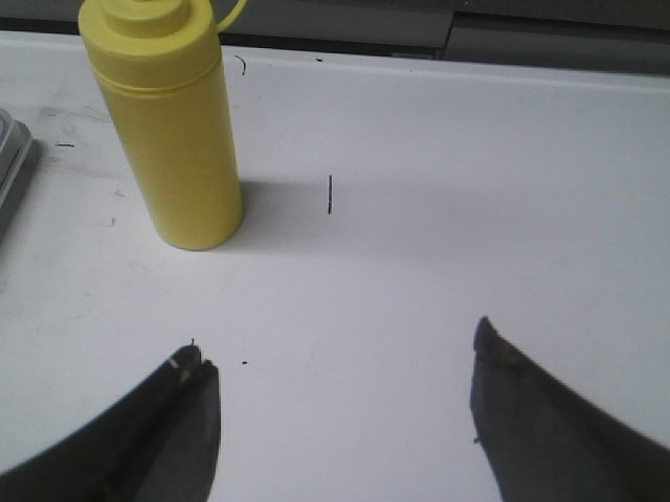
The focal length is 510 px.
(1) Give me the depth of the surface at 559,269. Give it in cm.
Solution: roughly 37.4 cm
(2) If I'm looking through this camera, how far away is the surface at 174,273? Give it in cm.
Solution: roughly 34.9 cm
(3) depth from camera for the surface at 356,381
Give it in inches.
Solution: roughly 12.5 in
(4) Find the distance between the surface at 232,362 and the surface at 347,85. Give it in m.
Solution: roughly 0.271 m
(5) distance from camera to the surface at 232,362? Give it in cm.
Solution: roughly 31.8 cm
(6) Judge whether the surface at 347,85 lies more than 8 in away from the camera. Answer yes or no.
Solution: yes
